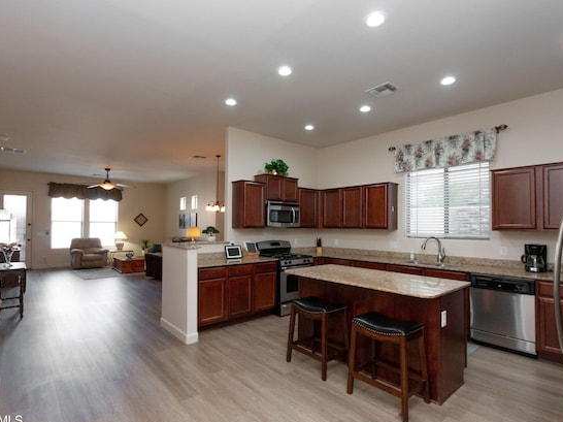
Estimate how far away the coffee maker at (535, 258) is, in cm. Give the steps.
Endpoints: (534, 243), (534, 272)
True size ≈ 33.3 cm
Apparent size = 272 - 243 = 29 px
Focal length ≈ 310 px
Depth = focal length × true size / apparent size = 310 × 33.3 / 29 = 356.0 cm
